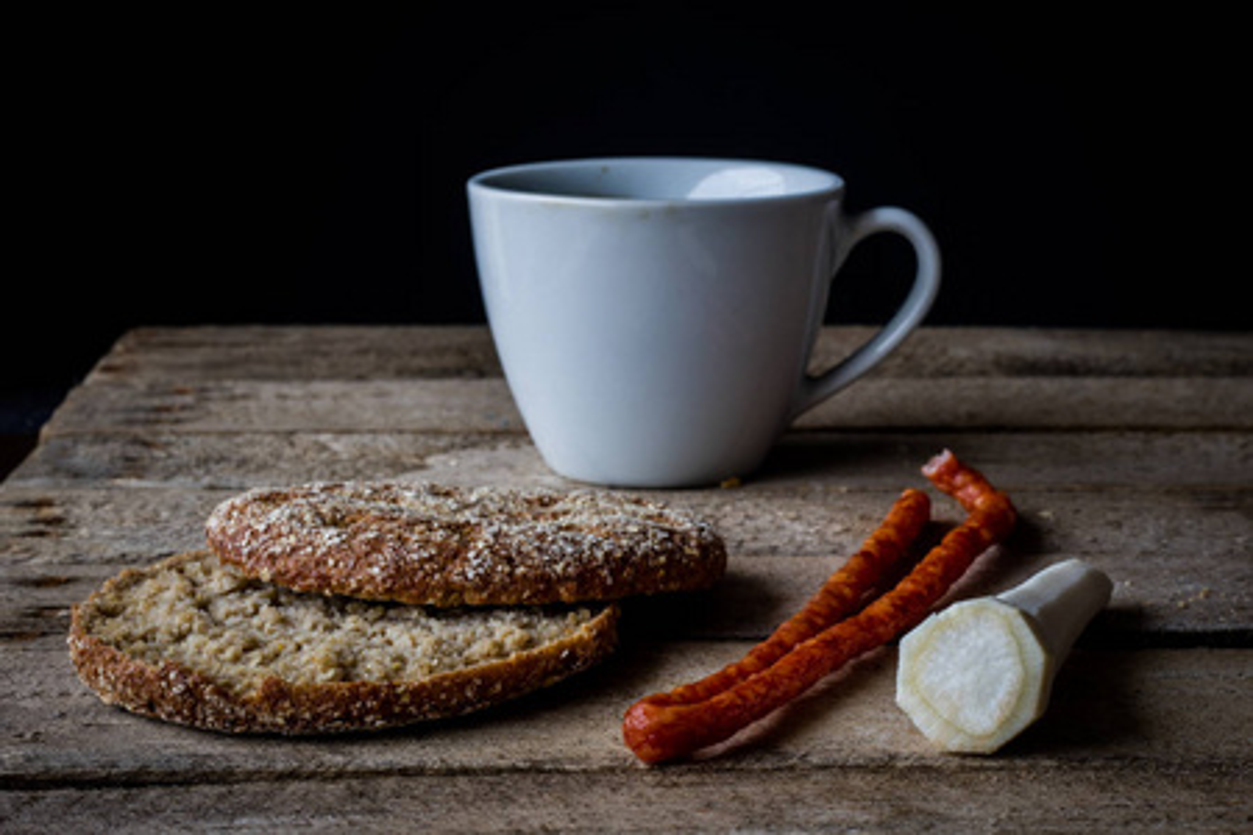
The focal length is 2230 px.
Query: How far is it from the white ceramic mug @ <669, 304> over to the point at <199, 716>? (Unit: cm) Answer in JSON.
Result: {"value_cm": 17.3}
Query: Tell me the distance from the viewpoint to the mug rim. (Unit: cm) Answer in JSON.
Result: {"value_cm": 60.4}
Query: Which is at a greater distance from the camera, the white ceramic mug or the round seeded bread @ <310, 652>? Answer in JSON.
Result: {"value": "white ceramic mug"}
Query: Camera-to-curled red sausage range? (Unit: cm) Answer in JSON.
Result: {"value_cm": 43.4}
Query: Between the point at <602, 393> and the point at <421, 647>, what's closest to the camera? Answer in JSON.
Result: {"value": "point at <421, 647>"}
Query: What's the depth of the point at <772, 507> in this frame? (Unit: cm) Answer in JSON.
Result: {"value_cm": 54.3}
Query: Can you tell if the point at <199, 716> is more than 70 cm away from the camera? Answer in JSON.
Result: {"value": false}
Query: Calculate the distance from the mug rim @ <678, 162> to the curled red sausage @ <828, 644>. (Unit: cm) Answer in JSON.
Result: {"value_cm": 20.6}
